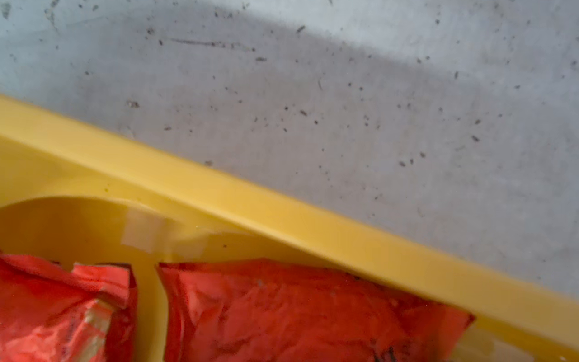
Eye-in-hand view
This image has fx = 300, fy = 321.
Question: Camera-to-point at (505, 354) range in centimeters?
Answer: Around 9.0 centimetres

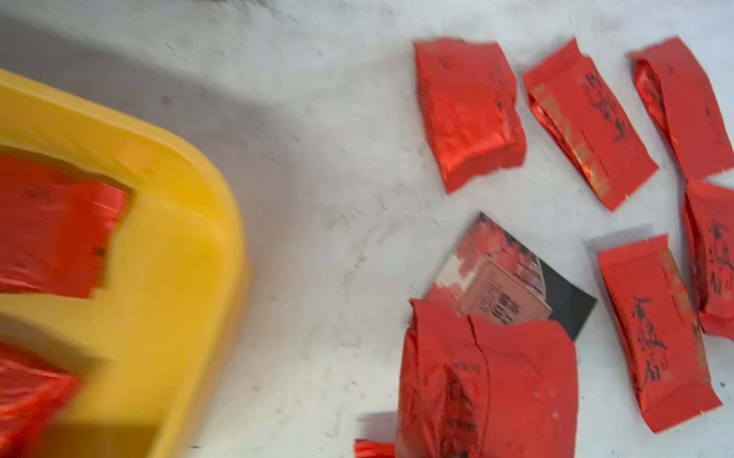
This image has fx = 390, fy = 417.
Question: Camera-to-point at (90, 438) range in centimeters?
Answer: Around 19.7 centimetres

